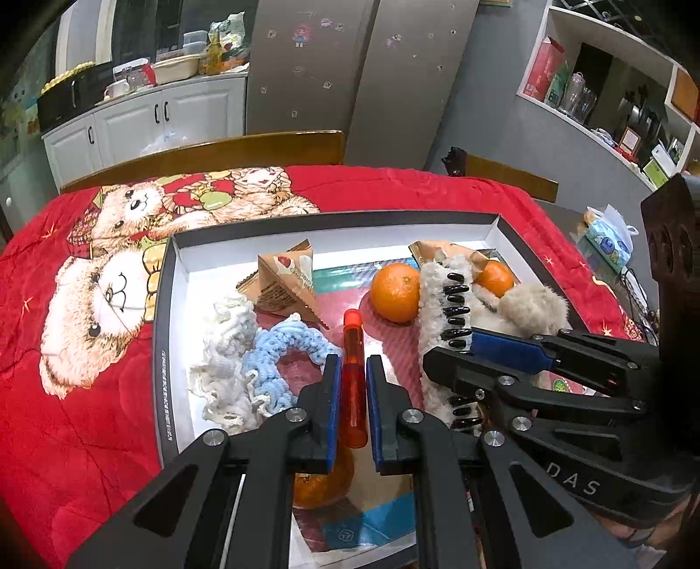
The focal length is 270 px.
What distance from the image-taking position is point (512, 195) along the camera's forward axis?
1.270 ft

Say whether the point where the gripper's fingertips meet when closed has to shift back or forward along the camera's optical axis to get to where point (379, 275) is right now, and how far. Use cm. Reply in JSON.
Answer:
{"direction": "forward", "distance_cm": 4.1}

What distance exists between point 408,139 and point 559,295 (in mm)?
1175

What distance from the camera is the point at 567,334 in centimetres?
11.9

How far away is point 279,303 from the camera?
15.1cm

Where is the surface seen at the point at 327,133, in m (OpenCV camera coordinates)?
(-0.037, -0.254, 0.374)

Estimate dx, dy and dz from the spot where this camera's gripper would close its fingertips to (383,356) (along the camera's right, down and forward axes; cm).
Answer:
(2.1, 0.5, 3.3)

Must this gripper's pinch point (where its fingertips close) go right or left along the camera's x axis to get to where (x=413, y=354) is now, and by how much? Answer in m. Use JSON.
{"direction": "right", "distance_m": 0.040}

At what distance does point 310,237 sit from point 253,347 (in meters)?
0.11

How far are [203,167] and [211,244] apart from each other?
300mm

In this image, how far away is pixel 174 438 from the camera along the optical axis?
0.09m

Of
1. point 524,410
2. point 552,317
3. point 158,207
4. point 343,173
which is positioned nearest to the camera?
point 524,410

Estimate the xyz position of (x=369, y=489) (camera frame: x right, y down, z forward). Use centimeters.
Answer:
(0.9, 10.1, 11.1)

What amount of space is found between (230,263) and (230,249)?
11 millimetres

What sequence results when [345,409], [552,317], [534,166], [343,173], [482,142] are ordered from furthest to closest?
1. [482,142]
2. [534,166]
3. [343,173]
4. [552,317]
5. [345,409]

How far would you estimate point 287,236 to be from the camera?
7.39 inches

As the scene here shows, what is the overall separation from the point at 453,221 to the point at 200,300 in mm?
227

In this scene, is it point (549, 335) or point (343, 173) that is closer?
point (549, 335)

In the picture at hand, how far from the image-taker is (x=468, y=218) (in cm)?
24.5

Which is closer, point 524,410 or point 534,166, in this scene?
point 524,410

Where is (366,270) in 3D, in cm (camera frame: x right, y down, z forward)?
(1.2, -1.8, 20.4)

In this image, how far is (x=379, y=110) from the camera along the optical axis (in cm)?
96.0

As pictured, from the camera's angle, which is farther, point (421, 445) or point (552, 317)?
point (552, 317)

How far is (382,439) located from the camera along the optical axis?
0.07 metres

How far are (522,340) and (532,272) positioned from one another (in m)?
0.15

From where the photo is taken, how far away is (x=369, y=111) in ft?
3.12

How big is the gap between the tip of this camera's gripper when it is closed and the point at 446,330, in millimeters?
53
